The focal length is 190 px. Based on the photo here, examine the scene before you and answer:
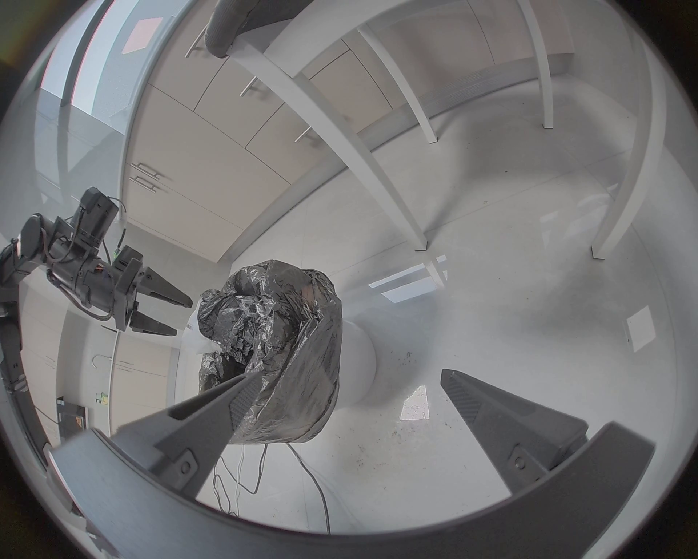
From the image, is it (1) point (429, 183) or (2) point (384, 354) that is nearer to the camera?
(2) point (384, 354)

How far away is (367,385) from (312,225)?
55.8 cm

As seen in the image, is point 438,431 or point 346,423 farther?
point 346,423

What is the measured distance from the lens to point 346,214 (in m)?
0.571

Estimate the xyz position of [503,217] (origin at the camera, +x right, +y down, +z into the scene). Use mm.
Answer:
(291, -120, 281)

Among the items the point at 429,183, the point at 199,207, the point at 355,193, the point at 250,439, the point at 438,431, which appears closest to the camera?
the point at 250,439

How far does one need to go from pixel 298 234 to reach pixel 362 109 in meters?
0.493

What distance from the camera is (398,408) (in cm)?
28.5

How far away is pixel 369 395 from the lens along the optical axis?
12.80 inches

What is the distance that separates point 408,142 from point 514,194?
40.0 centimetres

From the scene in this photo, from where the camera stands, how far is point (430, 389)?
0.268 m

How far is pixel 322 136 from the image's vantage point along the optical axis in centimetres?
17.7

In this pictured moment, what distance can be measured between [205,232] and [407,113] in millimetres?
1059

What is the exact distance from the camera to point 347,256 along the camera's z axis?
1.640 ft

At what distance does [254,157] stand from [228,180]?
0.508 ft

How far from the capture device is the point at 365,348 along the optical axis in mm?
335

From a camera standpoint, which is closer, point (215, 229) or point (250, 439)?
point (250, 439)

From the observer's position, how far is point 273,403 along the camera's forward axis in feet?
0.455

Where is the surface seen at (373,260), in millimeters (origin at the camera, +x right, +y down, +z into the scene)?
(58, -48, 439)

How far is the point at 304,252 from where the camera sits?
0.637 m

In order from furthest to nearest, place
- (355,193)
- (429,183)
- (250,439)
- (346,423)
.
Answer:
(355,193) > (429,183) > (346,423) > (250,439)

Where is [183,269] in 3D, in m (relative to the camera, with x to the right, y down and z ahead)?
(-0.962, -0.066, 0.875)

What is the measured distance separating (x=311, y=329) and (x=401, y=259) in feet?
0.941
